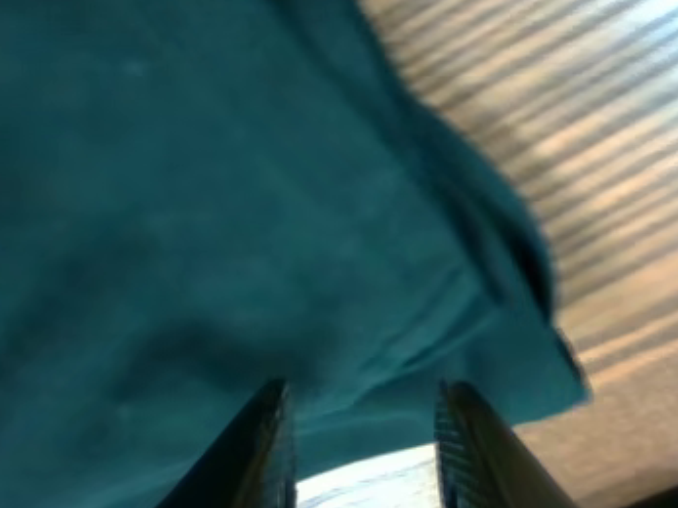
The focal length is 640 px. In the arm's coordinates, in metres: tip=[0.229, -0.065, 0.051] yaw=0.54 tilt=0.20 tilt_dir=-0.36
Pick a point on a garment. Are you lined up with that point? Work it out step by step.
Garment: at (126, 204)
Where the gripper would land: (349, 196)
Offset right in the picture ≈ -0.048 m
Offset up in the picture ≈ 0.000 m
Picture right, in the arm's axes = (cos(yaw), sin(yaw)) = (cos(0.54), sin(0.54)) = (0.858, 0.514)
Picture up, in the arm's axes = (-sin(yaw), cos(yaw)) = (-0.514, 0.858)
Move = offset right * picture right + offset up * picture up = -0.048 * (0.858, 0.514) + 0.000 * (-0.514, 0.858) = (-0.041, -0.025) m
Goal = tip + move = (0.229, -0.065) + (-0.041, -0.025) = (0.188, -0.090) m
Length of the move = sqrt((-0.041)^2 + (-0.025)^2) = 0.048 m
Lined up (within 0.02 m)? 0.048 >= 0.02, so no
